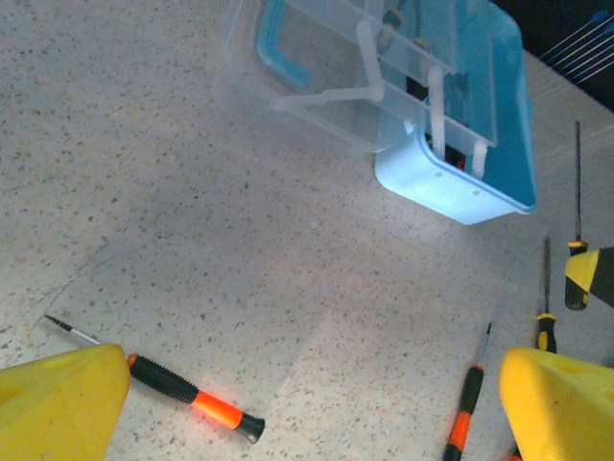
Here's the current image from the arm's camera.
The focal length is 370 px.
After flipping this image so top swaps with bottom, is the thin shaft seen at column 59, row 322 on the right or left?
(A) right
(B) left
Answer:
(B) left
From which side should air be blown at the thin shaft seen at column 59, row 322 to move it away from the photo's middle, left or right?
(A) left
(B) right
Answer:
(B) right
If I draw an arrow from the gripper to the thin screwdriver seen at column 146, row 370, does it point left or right?
(A) right
(B) left
Answer:
(B) left
